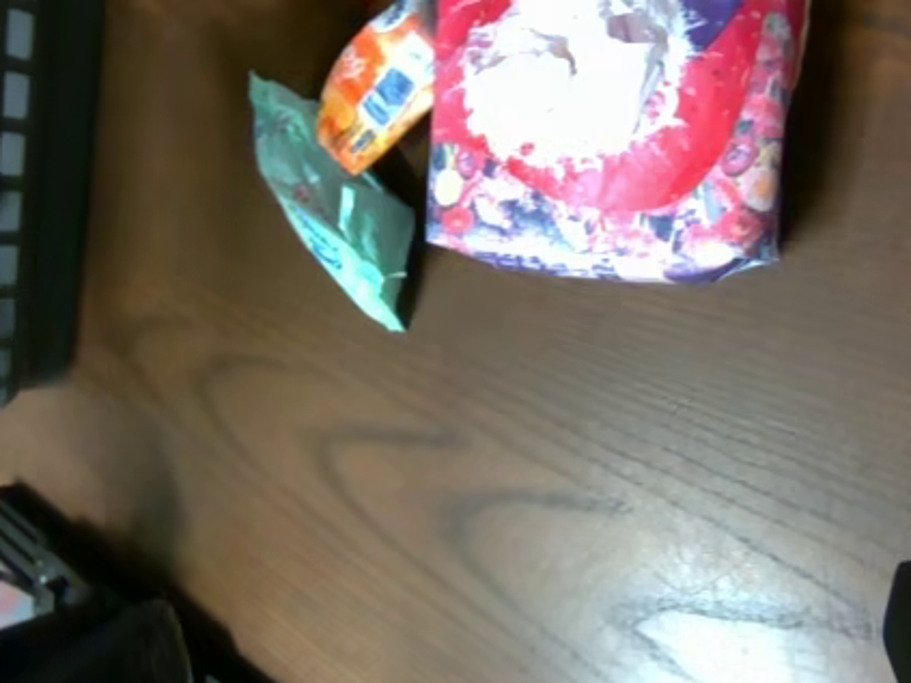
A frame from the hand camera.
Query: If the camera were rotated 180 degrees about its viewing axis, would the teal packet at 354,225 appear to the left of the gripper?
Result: no
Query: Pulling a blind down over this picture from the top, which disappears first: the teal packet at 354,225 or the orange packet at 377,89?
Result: the orange packet
